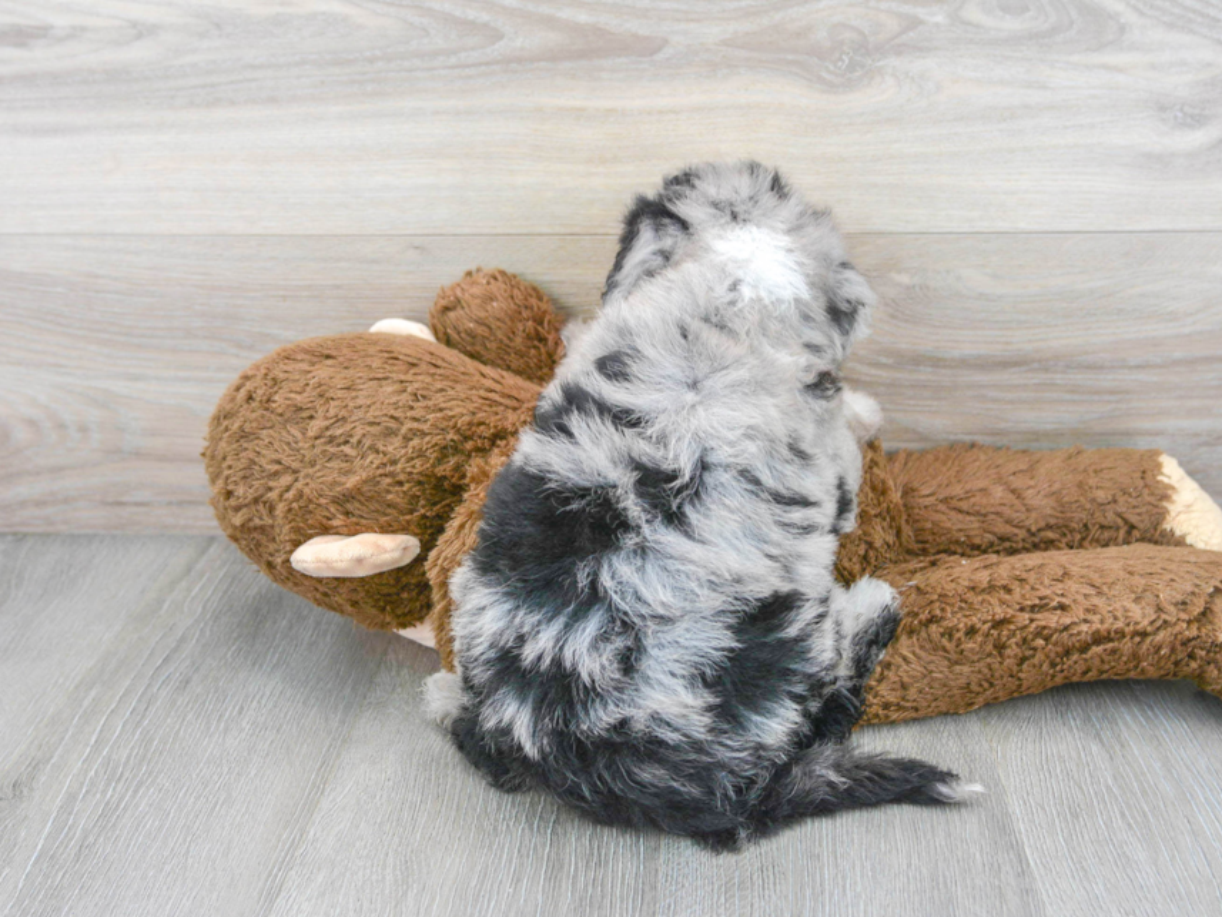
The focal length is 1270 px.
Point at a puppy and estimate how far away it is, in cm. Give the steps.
Pixel: (685, 539)
Endpoints: (650, 825), (742, 163)
Size in the image = √((742 - 650)² + (825 - 163)²) = 668 px
Real size ≈ 27.3 cm
Depth = focal length × real size / size in the image = 1270 × 27.3 / 668 = 51.9 cm
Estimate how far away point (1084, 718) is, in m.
0.596
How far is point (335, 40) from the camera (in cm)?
61.4
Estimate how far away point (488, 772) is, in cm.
56.2
